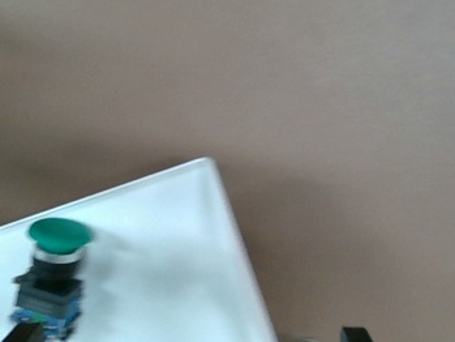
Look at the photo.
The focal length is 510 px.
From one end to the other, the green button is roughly 3.7 cm.
